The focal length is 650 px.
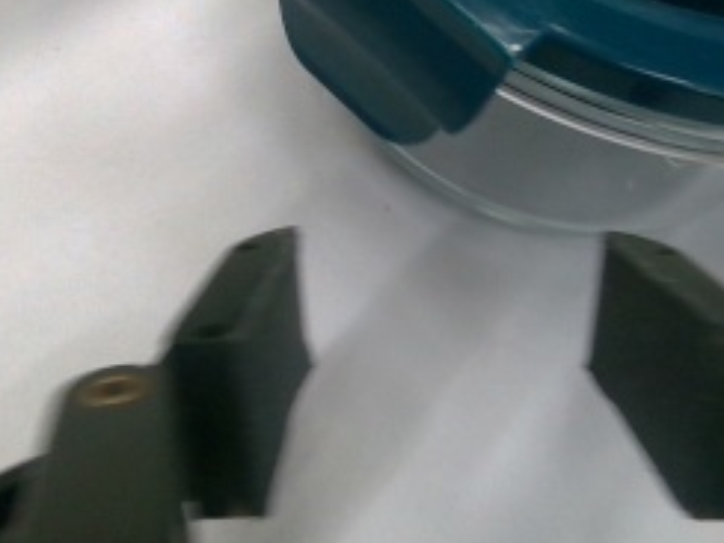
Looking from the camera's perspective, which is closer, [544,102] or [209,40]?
[544,102]

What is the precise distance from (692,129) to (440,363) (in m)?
0.068

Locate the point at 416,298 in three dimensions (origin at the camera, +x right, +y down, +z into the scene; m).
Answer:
(0.012, 0.006, 0.143)

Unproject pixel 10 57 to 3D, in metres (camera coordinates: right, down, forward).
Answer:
(-0.082, -0.050, 0.158)

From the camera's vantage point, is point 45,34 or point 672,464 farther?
point 45,34

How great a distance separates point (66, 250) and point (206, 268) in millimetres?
28

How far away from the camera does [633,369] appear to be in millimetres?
91

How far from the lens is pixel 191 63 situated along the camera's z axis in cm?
16.4

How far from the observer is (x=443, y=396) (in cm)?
13.3

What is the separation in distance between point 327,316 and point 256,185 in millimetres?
36

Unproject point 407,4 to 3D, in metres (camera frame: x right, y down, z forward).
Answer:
(0.007, -0.039, 0.094)

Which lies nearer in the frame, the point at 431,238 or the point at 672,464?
the point at 672,464

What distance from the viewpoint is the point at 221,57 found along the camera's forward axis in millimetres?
166

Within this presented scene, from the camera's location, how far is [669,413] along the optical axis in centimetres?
8.1

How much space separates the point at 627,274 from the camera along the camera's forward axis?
0.303 ft

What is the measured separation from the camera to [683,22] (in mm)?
95

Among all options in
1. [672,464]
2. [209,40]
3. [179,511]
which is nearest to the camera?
[179,511]

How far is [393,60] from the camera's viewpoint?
0.329ft

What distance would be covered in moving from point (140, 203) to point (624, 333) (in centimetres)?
10.4

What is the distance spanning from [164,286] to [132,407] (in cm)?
7.0

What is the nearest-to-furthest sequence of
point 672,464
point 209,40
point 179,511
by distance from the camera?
point 179,511 < point 672,464 < point 209,40

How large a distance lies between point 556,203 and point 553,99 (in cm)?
5.3

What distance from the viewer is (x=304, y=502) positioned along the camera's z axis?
0.120 meters
